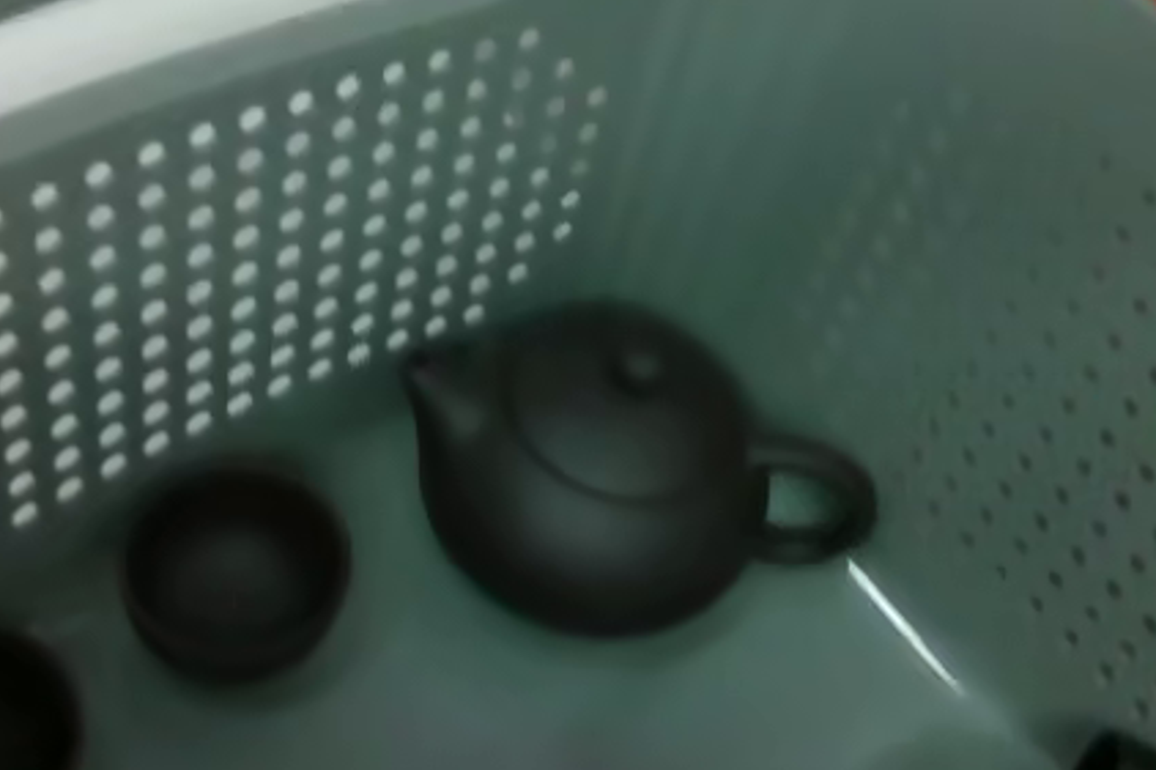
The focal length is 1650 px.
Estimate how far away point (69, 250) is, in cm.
29.9
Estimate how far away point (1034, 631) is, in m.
0.382
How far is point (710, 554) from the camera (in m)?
0.371
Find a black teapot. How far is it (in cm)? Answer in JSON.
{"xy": [601, 467], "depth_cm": 36.0}
